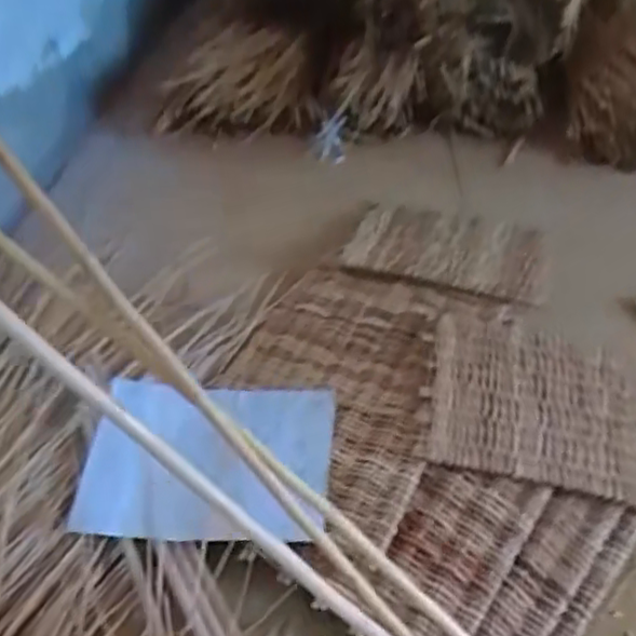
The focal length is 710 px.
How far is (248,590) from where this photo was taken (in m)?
0.833

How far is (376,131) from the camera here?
4.625 feet

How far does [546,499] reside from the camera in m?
0.867

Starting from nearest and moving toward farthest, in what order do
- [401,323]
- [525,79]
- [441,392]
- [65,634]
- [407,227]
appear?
1. [65,634]
2. [441,392]
3. [401,323]
4. [407,227]
5. [525,79]

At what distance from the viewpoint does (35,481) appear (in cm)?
91.3

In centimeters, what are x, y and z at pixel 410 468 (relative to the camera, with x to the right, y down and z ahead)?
(11.5, 18.6, 87.8)

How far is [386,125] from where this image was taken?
4.688 ft

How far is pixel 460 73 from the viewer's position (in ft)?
4.585

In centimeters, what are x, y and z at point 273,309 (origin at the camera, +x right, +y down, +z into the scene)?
(-7.0, -1.4, 111.9)

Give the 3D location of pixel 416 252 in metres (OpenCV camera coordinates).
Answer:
(0.166, -0.111, 1.189)

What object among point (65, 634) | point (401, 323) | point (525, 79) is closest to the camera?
point (65, 634)

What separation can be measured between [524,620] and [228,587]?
0.340 metres

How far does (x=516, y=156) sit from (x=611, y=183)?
18.5 cm

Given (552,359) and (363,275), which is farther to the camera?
(363,275)

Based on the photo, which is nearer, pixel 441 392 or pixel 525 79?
pixel 441 392

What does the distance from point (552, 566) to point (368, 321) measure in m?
0.419

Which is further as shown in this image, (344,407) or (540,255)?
(540,255)

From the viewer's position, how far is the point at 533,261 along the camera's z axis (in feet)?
3.672

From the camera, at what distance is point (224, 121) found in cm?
143.5

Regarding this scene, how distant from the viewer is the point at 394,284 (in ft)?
3.614

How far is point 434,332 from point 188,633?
1.655ft

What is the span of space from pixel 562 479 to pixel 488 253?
0.418 m

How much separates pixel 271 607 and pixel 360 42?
1.158 m
